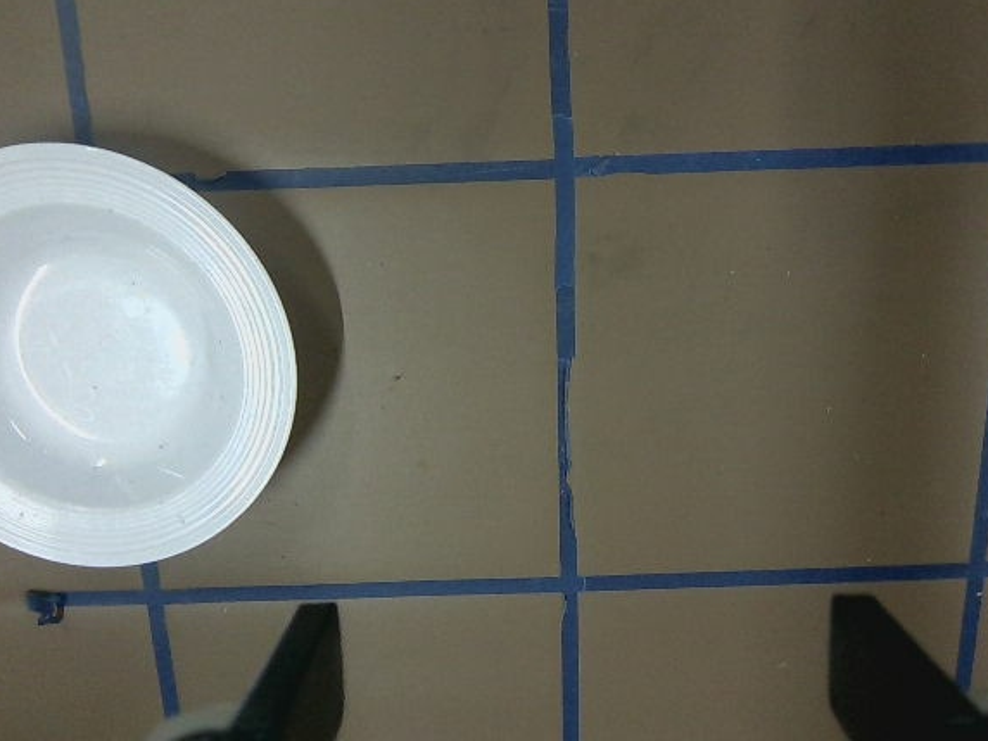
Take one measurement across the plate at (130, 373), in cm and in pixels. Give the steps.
Real span ≈ 21.4 cm
Opposite edges: (130, 159), (130, 563)
Apparent span = 563 - 159 = 404 px
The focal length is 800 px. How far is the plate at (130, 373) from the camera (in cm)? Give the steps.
Depth = focal length × real span / apparent span = 800 × 21.4 / 404 = 42.4 cm
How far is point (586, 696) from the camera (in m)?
0.49
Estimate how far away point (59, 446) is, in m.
0.43
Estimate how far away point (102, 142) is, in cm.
40.7
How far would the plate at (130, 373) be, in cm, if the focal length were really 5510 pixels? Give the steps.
Depth = focal length × real span / apparent span = 5510 × 21.4 / 404 = 291.9 cm
